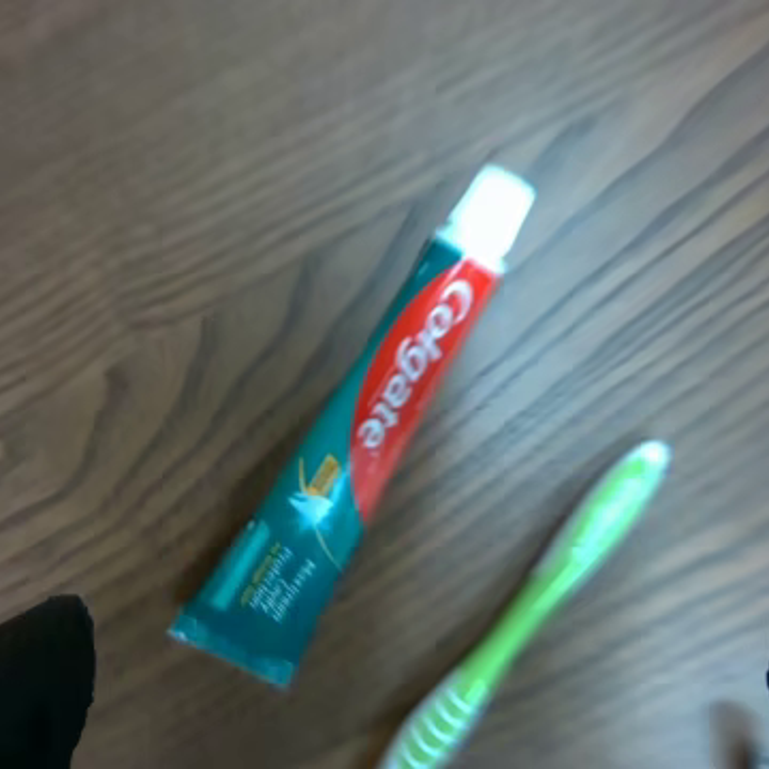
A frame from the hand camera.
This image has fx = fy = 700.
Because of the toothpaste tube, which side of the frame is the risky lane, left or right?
left
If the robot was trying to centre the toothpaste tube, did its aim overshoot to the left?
no
